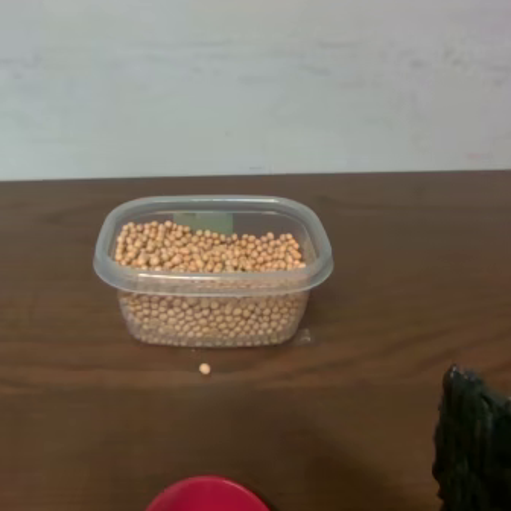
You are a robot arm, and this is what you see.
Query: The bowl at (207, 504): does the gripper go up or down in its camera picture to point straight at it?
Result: Down
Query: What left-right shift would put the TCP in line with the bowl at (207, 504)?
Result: 0.010 metres to the right
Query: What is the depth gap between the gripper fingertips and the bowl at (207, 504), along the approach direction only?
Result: 0.084 metres
